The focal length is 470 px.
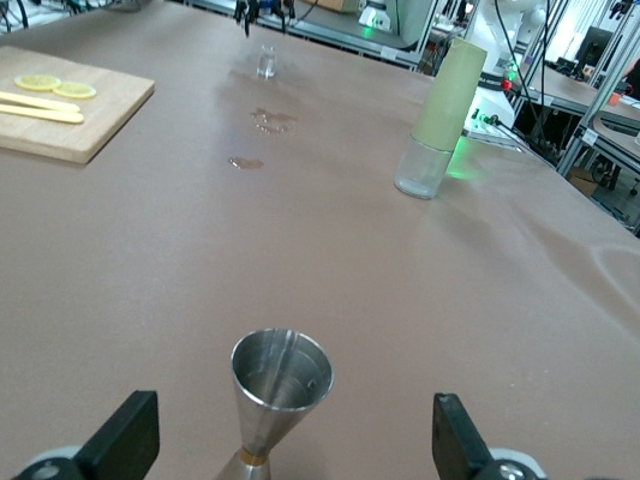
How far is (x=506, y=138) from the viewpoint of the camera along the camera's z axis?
1155 mm

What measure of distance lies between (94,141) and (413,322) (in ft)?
1.405

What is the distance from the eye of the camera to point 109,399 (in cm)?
30.4

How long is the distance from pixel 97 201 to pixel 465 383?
0.404 meters

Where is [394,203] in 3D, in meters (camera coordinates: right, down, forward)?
(0.110, -0.055, 0.686)

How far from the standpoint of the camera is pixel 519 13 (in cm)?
101.0

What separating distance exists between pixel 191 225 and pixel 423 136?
37.4 cm

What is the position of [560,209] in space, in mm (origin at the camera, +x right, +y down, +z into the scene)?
(450, -58, 858)

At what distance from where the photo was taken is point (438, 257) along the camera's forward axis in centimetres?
58.2

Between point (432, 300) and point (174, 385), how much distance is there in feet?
0.928

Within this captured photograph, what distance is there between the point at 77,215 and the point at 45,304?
129mm

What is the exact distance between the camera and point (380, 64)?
68.71 inches

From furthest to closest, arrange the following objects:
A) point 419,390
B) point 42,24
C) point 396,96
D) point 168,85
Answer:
point 396,96 → point 42,24 → point 168,85 → point 419,390

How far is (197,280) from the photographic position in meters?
0.426

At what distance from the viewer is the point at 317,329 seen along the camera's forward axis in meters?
0.413

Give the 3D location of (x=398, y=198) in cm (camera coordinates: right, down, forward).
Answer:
(11.8, -6.3, 70.2)

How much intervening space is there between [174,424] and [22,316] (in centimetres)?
14.4

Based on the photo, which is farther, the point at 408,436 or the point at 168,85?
the point at 168,85

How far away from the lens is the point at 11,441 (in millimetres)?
267

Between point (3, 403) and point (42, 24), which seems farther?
point (42, 24)

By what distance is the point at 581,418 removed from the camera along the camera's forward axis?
404 mm

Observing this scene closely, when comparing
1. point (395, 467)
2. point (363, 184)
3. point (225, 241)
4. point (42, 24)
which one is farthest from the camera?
point (42, 24)

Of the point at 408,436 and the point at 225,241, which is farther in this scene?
the point at 225,241
